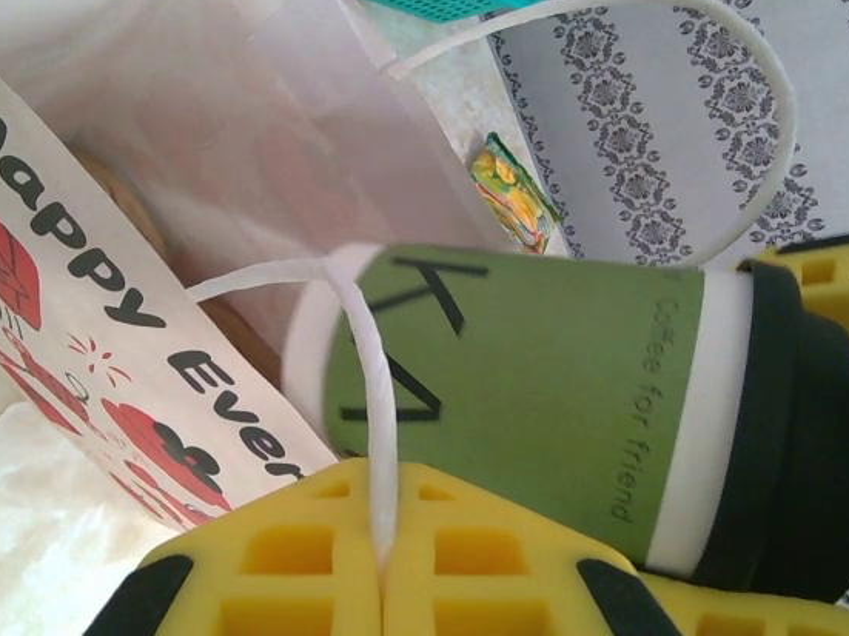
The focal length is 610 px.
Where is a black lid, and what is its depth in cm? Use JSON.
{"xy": [792, 535], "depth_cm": 10.5}
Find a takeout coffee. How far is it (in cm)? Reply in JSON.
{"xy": [672, 411], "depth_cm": 11.3}
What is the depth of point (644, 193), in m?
0.72
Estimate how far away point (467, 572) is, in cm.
7.4
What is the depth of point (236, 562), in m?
0.06
